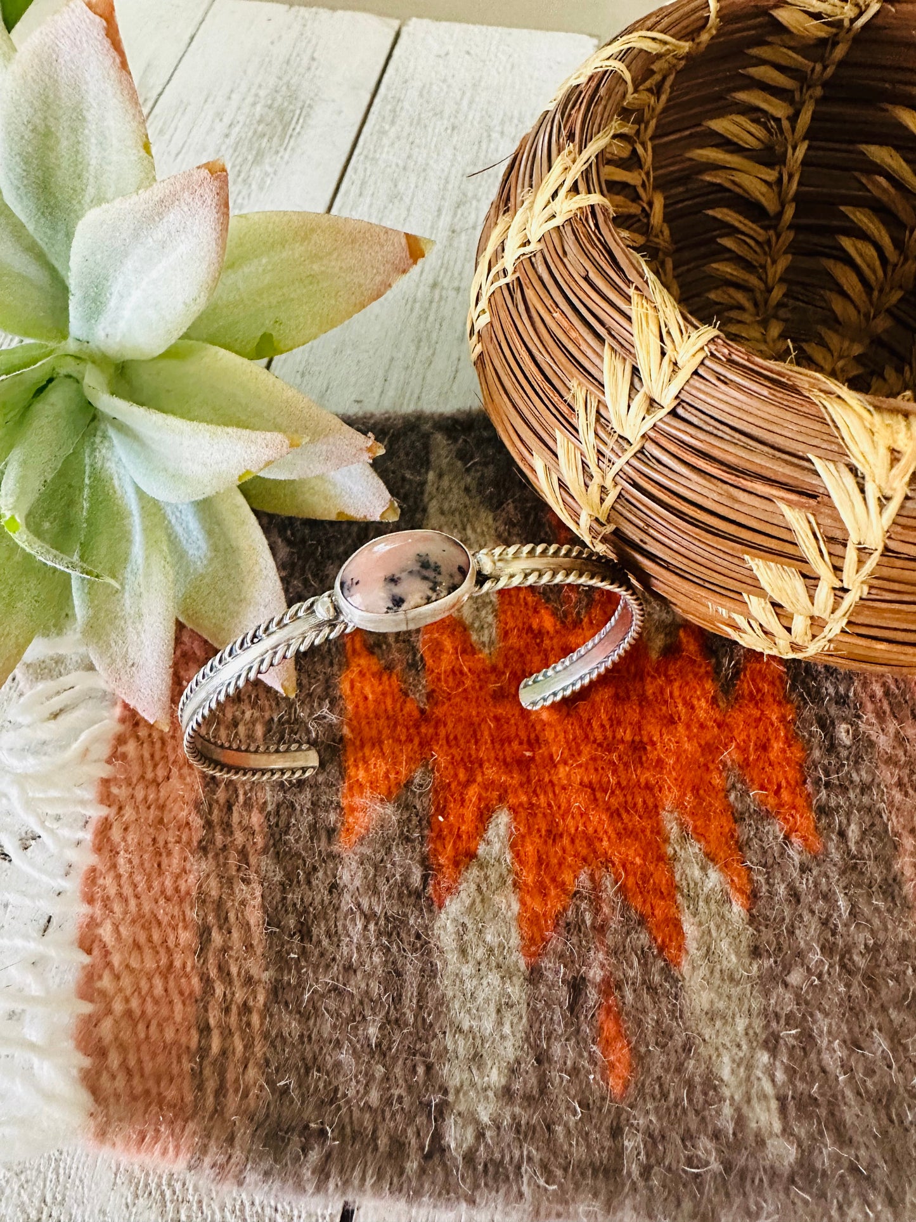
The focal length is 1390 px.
[INFO] length (the silver bezel setting located at column 414, row 612): 0.018 m
[INFO] real length of the silver cuff bracelet located at column 402, row 604: 0.060 m
